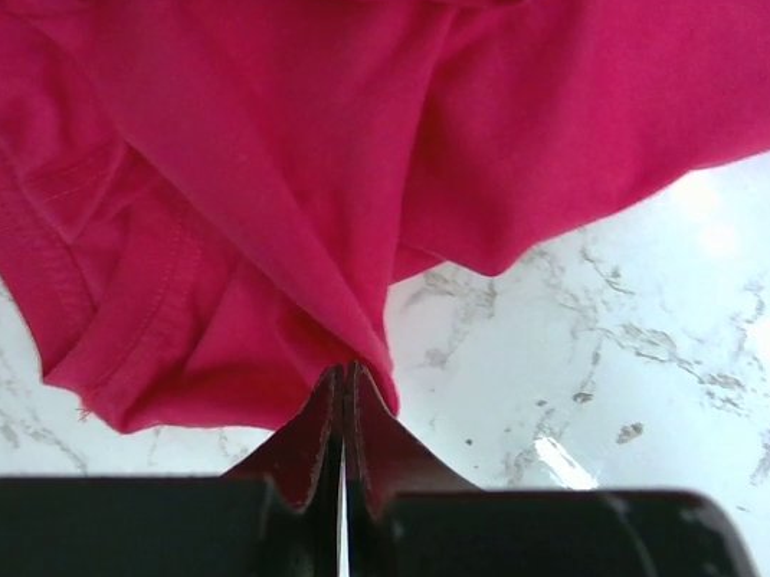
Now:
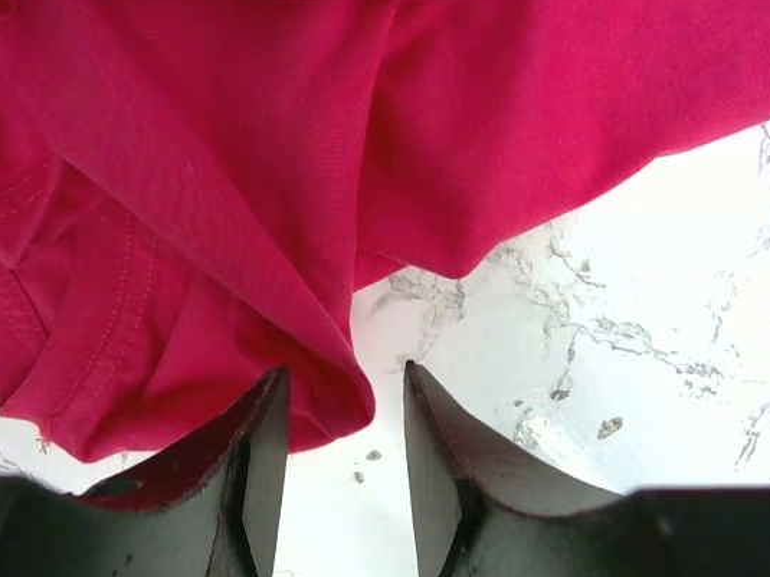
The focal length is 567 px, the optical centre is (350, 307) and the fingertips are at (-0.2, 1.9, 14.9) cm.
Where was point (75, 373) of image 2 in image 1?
[120, 347]
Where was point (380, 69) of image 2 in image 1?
[434, 73]
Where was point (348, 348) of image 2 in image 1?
[379, 341]
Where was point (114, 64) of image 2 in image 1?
[181, 55]
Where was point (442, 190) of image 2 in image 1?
[484, 190]
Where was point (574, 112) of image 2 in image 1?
[616, 122]
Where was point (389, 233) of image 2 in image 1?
[429, 230]
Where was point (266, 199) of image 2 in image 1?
[314, 190]
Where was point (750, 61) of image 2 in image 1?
out of view
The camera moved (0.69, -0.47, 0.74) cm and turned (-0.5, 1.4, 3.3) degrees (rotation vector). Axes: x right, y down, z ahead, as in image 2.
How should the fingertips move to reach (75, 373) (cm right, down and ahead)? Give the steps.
Same point in image 1: (120, 347)
Lens distortion: small
With the camera's turn undone = (120, 347) rotated by (0.5, -1.4, -3.3) degrees = (106, 356)
Shift in x = 106 - 75 = 31 px
Pixels from centre = 106 - 350 = -244 px
Depth = (focal length * move right - pixels from centre * move ahead) / shift = (567 * 0.69 - (-244) * 0.74) / 31 = (391.23 - (-180.56)) / 31 = 571.79 / 31 = 18.4 cm
Right of the camera = (x - centre x) * depth / focal length = (75 - 350) * 18.4 / 567 = -8.9 cm
Down from the camera = (y - centre y) * depth / focal length = (373 - 307) * 18.4 / 567 = 2.1 cm
From the fingertips = (right, down, depth) - fingertips = (-8.9, 2.1, 18.4) - (-0.2, 1.9, 14.9) = (-8.7, 0.2, 3.5) cm
If I closed now, would that point be between the fingertips? no
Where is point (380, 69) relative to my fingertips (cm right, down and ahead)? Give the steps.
Same point in image 1: (434, 73)
Lens distortion: small
With the camera's turn undone = (434, 73) rotated by (0.5, -1.4, -3.3) degrees = (406, 64)
Shift in x = 406 - 380 = 26 px
Pixels from centre = 406 - 350 = 56 px
Depth = (focal length * move right - pixels from centre * move ahead) / shift = (567 * 0.69 - 56 * 0.74) / 26 = (391.23 - 41.44) / 26 = 349.79 / 26 = 13.5 cm
Right of the camera = (x - centre x) * depth / focal length = (380 - 350) * 13.5 / 567 = 0.7 cm
Down from the camera = (y - centre y) * depth / focal length = (69 - 307) * 13.5 / 567 = -5.7 cm
From the fingertips = (right, down, depth) - fingertips = (0.7, -5.7, 13.5) - (-0.2, 1.9, 14.9) = (0.9, -7.6, -1.4) cm
If I closed now, would that point be between the fingertips? no
